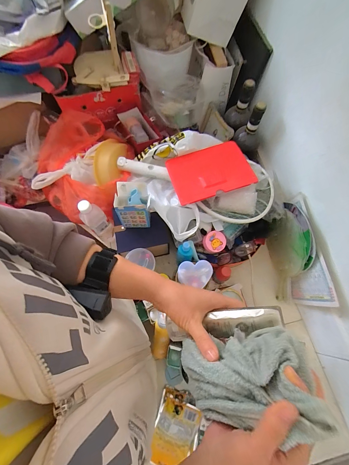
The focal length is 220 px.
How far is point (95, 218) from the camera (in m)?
0.616
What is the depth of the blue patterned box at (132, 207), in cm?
60.7
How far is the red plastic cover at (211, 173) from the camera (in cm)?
61.5
